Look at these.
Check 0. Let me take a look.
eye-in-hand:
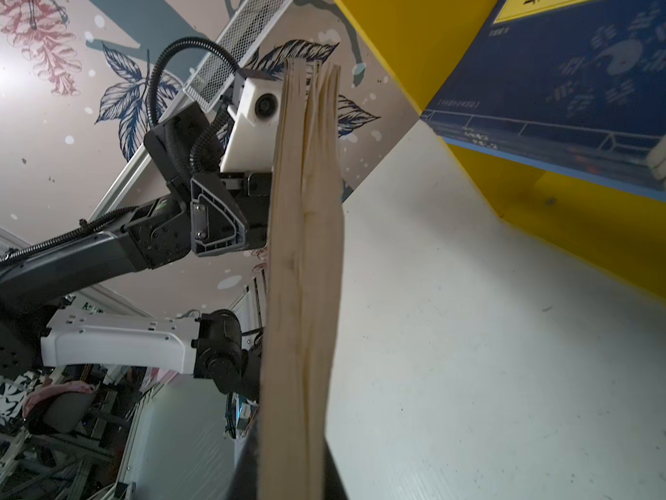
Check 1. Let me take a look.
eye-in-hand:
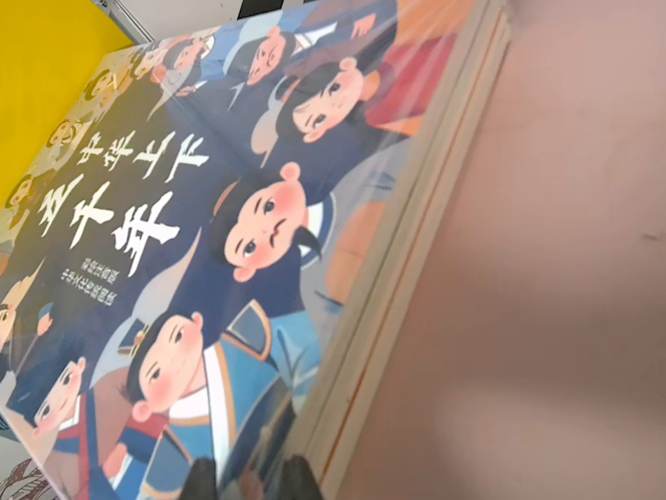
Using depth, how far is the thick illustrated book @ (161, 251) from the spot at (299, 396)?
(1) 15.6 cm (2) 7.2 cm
(2) 7.2 cm
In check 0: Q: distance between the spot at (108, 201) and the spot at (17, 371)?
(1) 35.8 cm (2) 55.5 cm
(1) 35.8 cm
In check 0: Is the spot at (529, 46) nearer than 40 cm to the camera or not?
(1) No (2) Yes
(2) Yes
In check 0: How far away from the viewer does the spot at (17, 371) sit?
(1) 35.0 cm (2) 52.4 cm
(1) 35.0 cm
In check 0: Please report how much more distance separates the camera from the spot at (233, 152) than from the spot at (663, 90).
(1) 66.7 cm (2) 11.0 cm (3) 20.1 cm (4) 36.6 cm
(2) 11.0 cm
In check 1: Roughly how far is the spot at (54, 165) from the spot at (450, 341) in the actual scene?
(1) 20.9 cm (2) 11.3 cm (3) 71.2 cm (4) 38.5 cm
(1) 20.9 cm
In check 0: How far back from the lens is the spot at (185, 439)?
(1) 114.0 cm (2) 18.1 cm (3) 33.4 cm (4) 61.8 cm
(4) 61.8 cm
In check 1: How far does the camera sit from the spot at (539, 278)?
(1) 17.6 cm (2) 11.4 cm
(2) 11.4 cm
